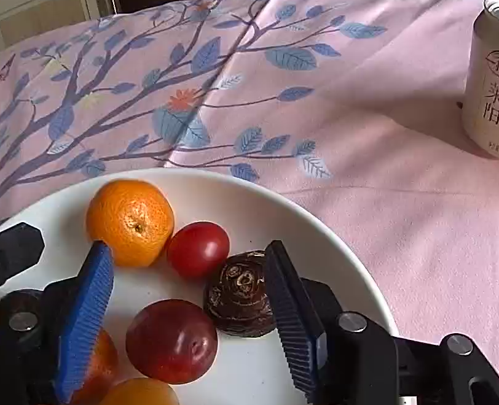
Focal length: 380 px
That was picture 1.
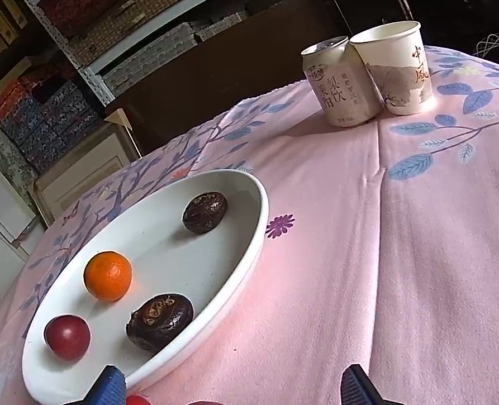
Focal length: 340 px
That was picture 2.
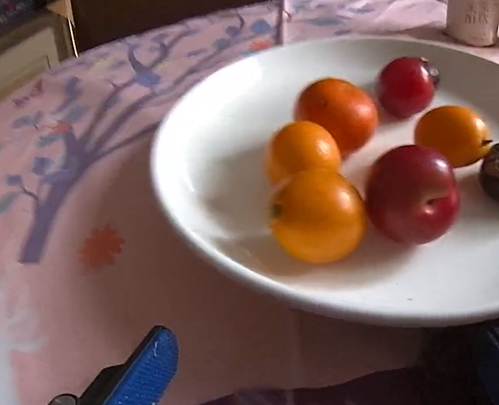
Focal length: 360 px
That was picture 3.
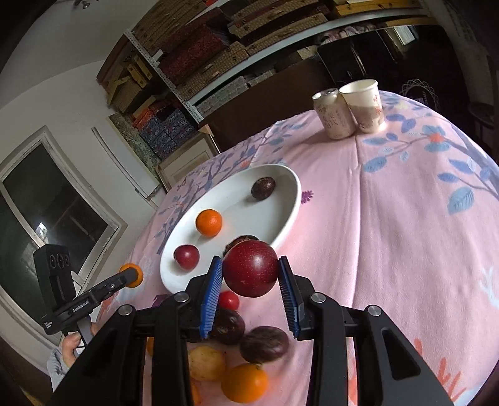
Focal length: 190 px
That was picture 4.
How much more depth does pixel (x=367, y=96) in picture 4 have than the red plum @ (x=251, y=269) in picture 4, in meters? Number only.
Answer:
0.107
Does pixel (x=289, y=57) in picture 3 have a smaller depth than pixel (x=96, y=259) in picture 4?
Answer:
Yes
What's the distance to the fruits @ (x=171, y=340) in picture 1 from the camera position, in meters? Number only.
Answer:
0.140
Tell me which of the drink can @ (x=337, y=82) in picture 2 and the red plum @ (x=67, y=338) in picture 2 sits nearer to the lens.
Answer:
red plum
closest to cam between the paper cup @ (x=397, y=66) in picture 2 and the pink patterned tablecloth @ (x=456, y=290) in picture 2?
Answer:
pink patterned tablecloth
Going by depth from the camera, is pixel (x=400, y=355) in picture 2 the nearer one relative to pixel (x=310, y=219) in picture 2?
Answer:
Yes
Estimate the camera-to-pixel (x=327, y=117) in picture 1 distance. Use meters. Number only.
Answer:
0.257
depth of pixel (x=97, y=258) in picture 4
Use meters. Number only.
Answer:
1.063
